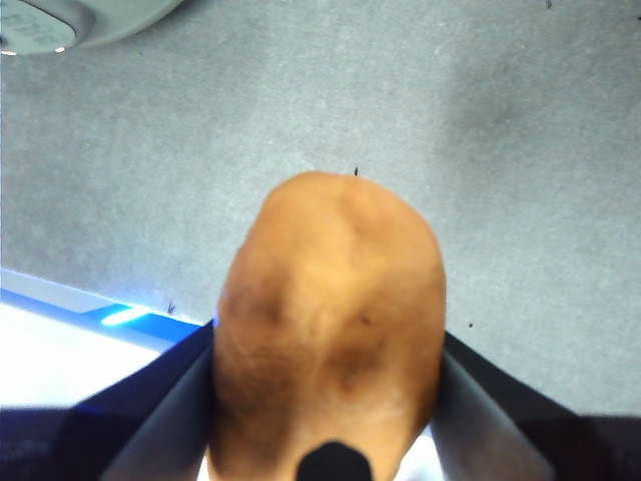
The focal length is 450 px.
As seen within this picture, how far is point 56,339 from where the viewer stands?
1.134 ft

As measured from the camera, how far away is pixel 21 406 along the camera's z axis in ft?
1.17

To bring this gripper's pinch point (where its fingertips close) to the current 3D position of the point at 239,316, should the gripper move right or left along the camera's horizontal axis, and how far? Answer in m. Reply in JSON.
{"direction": "left", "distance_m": 0.018}

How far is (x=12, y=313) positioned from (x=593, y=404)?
424 millimetres

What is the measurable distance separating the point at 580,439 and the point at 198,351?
7.6 centimetres

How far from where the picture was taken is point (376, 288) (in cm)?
8.8

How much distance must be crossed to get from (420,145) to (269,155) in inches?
3.95

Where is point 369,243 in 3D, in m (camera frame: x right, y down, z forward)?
(0.008, 0.001, 0.091)

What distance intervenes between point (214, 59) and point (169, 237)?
12.7 centimetres

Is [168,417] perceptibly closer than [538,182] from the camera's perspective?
Yes

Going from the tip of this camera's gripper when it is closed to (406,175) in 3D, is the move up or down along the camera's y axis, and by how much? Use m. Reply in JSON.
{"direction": "up", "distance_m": 0.067}

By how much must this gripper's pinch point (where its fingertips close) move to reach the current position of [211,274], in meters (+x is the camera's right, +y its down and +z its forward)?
(-0.083, -0.001, 0.189)

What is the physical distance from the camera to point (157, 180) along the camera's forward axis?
31.9 cm

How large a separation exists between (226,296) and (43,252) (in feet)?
1.01

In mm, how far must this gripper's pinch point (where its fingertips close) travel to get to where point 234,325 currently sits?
46

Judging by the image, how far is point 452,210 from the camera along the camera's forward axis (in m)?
0.29

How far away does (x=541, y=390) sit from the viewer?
0.993 feet

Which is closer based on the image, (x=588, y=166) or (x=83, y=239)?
(x=588, y=166)

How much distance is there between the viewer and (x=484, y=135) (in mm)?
286

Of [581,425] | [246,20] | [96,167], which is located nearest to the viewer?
[581,425]

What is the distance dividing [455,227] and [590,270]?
0.09m

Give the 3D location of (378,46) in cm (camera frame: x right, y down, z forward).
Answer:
(3.2, -12.3, 28.8)

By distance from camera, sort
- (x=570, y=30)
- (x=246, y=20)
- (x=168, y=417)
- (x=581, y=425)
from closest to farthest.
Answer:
(x=581, y=425) → (x=168, y=417) → (x=570, y=30) → (x=246, y=20)

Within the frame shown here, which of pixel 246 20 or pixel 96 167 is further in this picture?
pixel 96 167

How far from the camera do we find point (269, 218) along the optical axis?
96 mm

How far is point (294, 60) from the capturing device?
296 millimetres

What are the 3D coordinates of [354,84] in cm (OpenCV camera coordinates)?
(1.7, -10.0, 29.3)
